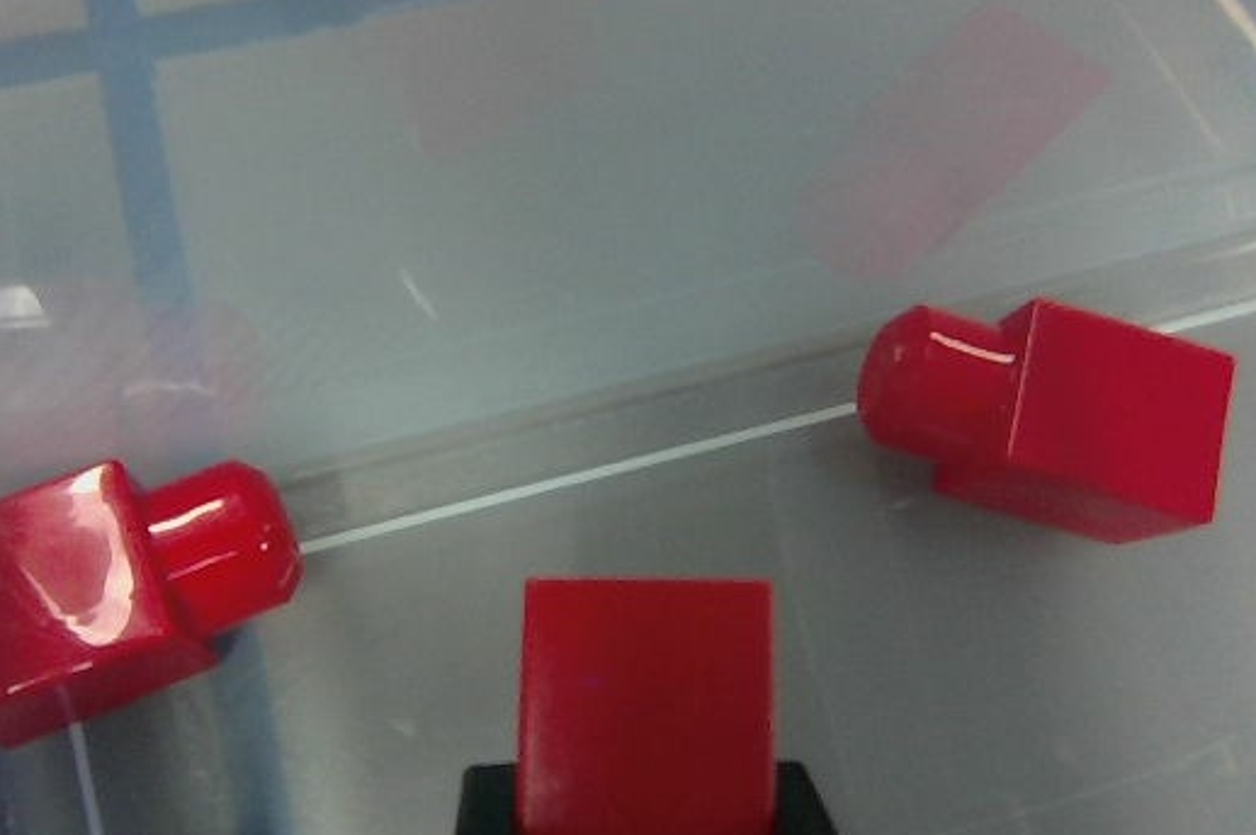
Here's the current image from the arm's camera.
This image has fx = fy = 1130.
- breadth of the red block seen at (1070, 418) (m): 0.039
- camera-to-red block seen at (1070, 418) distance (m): 0.189
